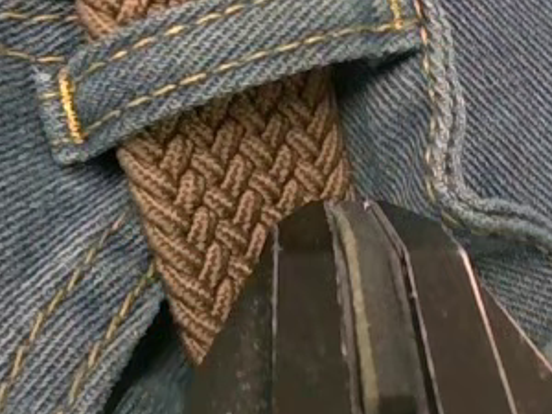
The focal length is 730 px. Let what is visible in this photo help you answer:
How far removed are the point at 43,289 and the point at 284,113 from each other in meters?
0.037

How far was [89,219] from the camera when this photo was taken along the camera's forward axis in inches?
3.69

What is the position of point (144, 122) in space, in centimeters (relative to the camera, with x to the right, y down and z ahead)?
(-1.6, -1.0, 8.8)

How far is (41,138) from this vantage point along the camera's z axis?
0.095m

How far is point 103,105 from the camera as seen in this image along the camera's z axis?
0.089m

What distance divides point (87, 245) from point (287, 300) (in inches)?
1.39

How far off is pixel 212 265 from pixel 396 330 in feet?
0.104

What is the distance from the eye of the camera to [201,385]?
0.064 metres

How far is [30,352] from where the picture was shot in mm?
88

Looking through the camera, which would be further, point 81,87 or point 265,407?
point 81,87

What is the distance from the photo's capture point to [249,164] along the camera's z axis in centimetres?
9.3

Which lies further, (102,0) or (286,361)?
(102,0)

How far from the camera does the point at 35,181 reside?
0.094 m

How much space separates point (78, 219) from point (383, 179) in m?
0.040

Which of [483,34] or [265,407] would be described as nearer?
[265,407]

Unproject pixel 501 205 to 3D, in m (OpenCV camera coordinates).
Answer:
(0.029, 0.000, 0.092)

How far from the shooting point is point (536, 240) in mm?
92

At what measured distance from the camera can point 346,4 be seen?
92 millimetres

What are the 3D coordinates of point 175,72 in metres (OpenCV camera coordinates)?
(-0.012, -0.016, 0.088)
